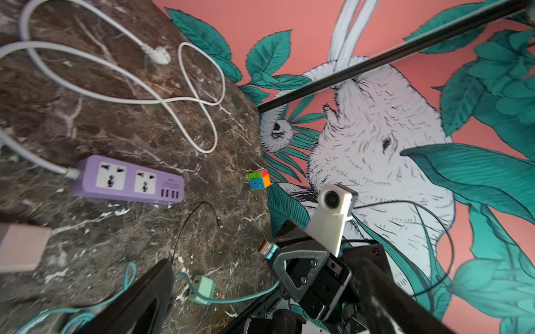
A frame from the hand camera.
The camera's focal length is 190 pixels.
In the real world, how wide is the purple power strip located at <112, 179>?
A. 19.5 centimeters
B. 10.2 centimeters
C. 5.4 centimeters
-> C. 5.4 centimeters
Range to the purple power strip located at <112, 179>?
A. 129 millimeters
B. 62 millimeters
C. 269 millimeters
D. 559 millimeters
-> C. 269 millimeters
